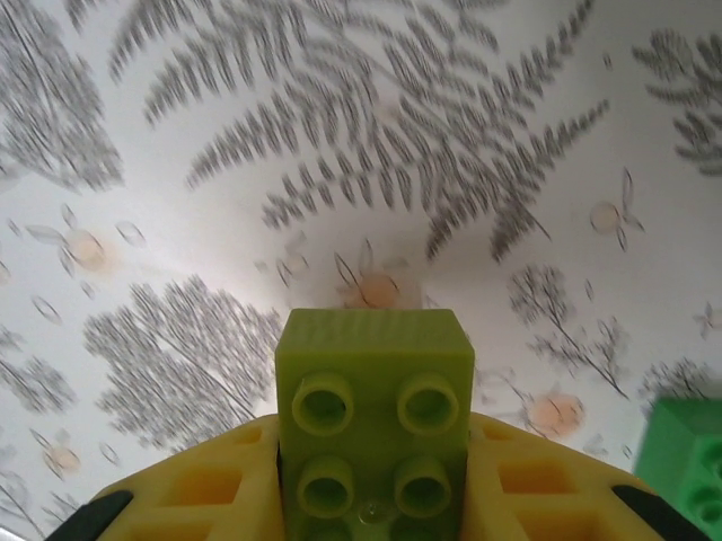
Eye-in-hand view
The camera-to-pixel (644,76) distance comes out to 11.2 centimetres.
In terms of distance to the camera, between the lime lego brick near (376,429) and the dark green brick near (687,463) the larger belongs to the dark green brick.
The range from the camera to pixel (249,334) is 12.9 centimetres.
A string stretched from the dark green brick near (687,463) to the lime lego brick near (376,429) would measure 11.3 centimetres.
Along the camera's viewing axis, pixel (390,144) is 11.4 centimetres out.
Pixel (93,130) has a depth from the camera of 11.0 centimetres.
